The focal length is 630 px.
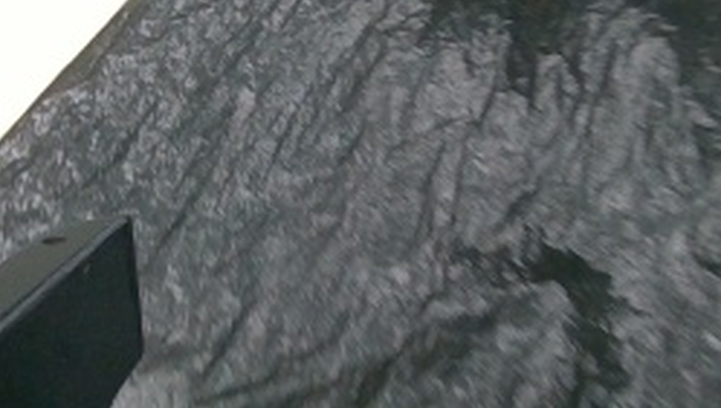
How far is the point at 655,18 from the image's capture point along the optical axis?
183 millimetres

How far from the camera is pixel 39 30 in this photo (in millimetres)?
191

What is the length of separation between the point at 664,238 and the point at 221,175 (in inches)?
4.38

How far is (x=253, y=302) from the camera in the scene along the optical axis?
5.84 inches

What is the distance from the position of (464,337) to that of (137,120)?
0.345 ft

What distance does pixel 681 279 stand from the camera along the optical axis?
5.61 inches

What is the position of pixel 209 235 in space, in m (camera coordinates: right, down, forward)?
(-0.037, 0.008, 0.158)

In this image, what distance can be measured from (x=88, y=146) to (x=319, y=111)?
0.063 meters

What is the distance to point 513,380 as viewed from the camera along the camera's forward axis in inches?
5.37

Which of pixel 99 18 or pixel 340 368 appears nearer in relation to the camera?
pixel 340 368

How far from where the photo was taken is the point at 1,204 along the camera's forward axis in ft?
0.532

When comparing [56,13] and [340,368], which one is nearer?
[340,368]

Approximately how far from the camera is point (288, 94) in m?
0.175

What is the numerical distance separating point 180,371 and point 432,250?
64mm

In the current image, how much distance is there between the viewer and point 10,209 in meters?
0.161

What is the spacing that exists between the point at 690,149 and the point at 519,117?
44 mm

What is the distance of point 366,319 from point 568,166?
0.065 m

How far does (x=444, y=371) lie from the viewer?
0.139 metres

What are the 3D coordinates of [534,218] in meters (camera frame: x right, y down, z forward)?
(0.043, 0.004, 0.155)

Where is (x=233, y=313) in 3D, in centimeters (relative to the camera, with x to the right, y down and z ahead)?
(-2.9, 2.5, 14.7)
